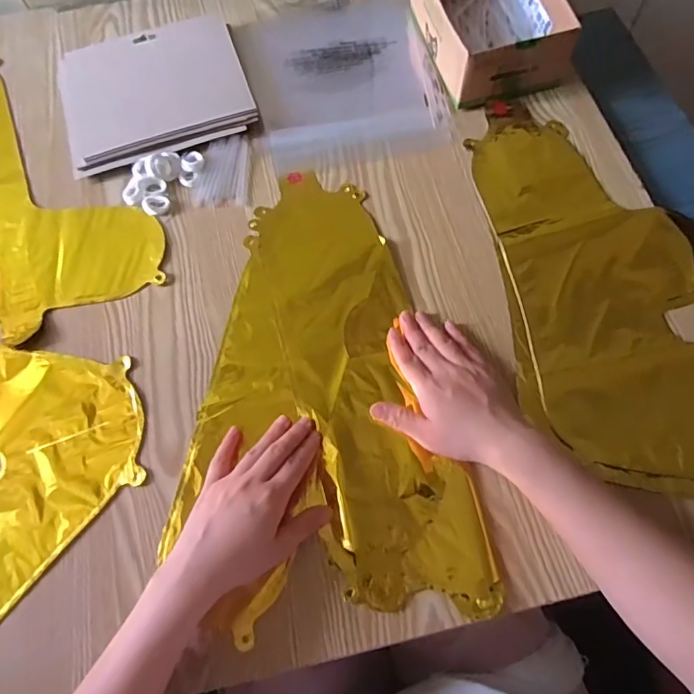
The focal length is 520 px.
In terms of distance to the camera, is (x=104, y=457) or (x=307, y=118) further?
(x=307, y=118)

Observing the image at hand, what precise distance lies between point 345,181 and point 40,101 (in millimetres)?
390

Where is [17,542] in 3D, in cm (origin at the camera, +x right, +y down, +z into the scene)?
(-27.4, 16.3, 43.3)

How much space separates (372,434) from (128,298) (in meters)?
0.28

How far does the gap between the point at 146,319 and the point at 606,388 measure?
1.411ft

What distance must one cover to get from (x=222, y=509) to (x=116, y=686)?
0.12m

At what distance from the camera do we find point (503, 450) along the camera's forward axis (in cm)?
39.7

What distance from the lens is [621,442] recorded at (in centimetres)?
43.3

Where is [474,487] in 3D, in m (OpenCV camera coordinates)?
(0.105, 0.116, 0.428)

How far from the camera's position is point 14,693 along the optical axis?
394 millimetres

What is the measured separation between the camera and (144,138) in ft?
1.90

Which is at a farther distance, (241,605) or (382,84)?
(382,84)

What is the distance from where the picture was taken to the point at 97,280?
0.52 m

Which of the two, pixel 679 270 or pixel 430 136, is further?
pixel 430 136

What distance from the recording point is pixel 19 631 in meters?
0.41

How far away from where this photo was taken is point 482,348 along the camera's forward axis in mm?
470

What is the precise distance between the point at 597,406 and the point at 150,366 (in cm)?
40.4

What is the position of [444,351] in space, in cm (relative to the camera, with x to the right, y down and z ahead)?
(8.6, 0.4, 45.7)

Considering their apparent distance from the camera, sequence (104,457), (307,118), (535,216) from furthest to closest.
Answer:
(307,118), (535,216), (104,457)

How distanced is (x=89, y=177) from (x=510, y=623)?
64.2 centimetres

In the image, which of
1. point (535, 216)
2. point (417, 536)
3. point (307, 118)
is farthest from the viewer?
point (307, 118)

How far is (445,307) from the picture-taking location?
494 millimetres

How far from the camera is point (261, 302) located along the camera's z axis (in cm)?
50.2
